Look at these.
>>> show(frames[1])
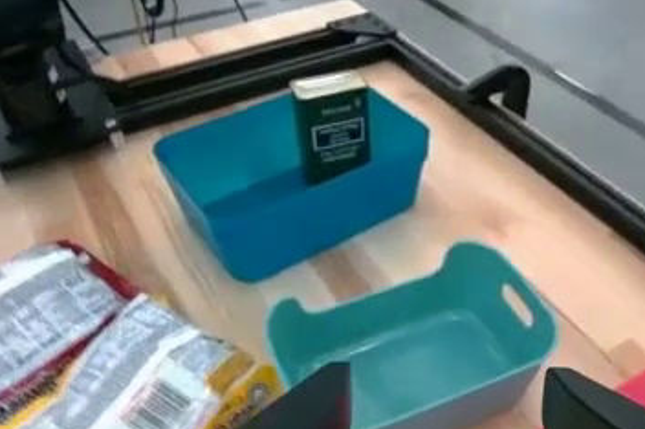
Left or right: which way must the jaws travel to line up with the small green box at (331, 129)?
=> left
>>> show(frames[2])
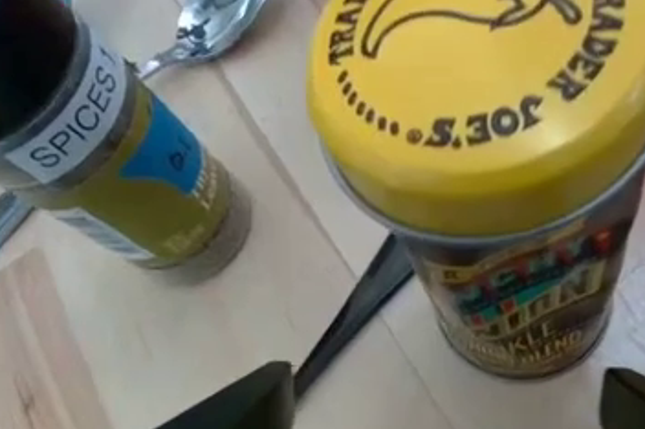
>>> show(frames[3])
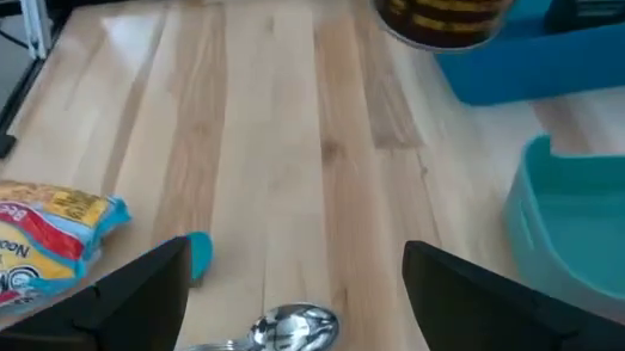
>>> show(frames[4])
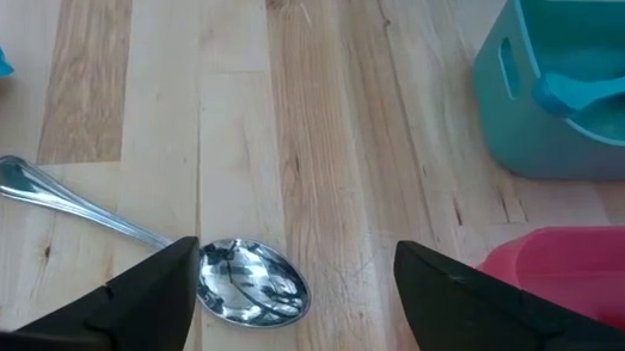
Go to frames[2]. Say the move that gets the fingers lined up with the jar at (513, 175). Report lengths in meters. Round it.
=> 0.00 m right, then 0.04 m up
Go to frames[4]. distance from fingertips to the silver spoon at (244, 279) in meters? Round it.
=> 0.07 m
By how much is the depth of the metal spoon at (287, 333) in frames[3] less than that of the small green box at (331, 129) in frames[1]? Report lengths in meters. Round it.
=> 0.26 m
